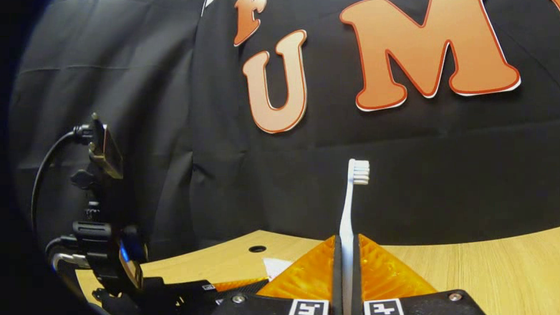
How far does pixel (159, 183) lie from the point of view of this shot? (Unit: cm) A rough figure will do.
around 84 cm
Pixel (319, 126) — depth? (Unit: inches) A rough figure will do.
around 23 in
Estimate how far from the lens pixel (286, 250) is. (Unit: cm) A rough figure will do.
around 61 cm
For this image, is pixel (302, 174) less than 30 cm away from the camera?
nope
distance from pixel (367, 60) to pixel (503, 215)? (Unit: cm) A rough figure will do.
around 52 cm
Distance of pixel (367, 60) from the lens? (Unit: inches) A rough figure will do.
around 18 in
